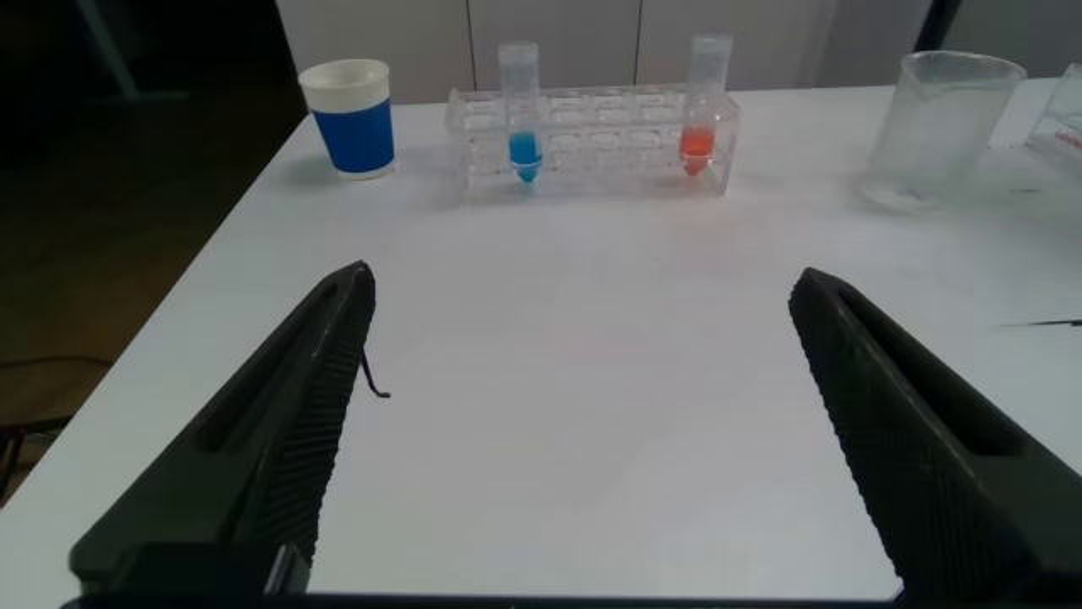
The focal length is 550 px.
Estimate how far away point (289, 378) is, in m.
0.082
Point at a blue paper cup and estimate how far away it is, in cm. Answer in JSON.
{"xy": [362, 153], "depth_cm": 49.9}
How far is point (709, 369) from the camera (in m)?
0.325
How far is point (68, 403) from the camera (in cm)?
131.6
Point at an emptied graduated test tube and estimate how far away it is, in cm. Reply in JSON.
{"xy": [519, 78], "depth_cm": 43.8}
